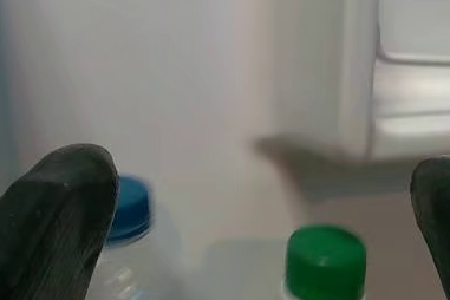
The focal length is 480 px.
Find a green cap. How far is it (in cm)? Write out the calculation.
Position in the image: (325, 268)
Edge pixels: (286, 266), (365, 266)
Size in pixels = 365 - 286 = 79 px
Physical size ≈ 2.9 cm
Depth = focal length × physical size / size in pixels = 480 × 2.9 / 79 = 17.6 cm
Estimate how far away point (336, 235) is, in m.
0.187
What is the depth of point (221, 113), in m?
0.204
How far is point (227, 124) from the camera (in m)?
0.206
